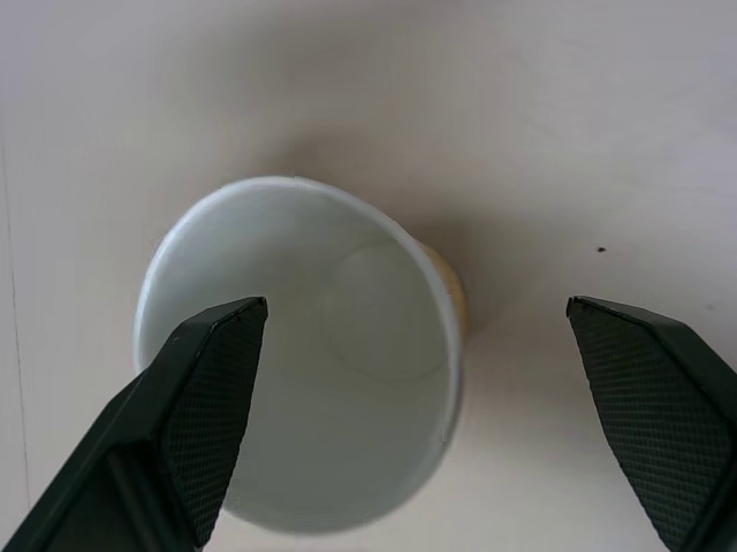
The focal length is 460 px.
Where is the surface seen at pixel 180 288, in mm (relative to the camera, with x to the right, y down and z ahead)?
(-48, 3, 116)

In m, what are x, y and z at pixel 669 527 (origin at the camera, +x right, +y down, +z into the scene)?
(0.046, 0.039, 0.069)

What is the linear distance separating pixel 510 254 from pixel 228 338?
10.8 cm

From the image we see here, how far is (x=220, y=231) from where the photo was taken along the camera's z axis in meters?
0.11

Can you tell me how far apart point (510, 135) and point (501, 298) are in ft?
0.18

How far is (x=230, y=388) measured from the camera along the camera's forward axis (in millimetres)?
79

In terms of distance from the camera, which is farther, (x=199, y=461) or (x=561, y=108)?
(x=561, y=108)

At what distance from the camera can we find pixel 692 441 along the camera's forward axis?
6.4cm

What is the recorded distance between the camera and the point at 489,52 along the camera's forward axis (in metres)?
0.15

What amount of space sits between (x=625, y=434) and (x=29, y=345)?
0.30 meters

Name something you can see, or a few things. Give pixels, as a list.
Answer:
- cup (299,345)

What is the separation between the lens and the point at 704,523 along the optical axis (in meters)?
0.06

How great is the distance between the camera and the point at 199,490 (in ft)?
0.22

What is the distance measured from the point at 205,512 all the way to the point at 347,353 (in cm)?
10.2

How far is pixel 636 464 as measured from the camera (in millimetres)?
77

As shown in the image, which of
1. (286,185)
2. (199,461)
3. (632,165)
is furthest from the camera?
(632,165)

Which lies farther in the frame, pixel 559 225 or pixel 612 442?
pixel 559 225

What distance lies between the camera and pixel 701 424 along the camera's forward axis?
6.3 centimetres
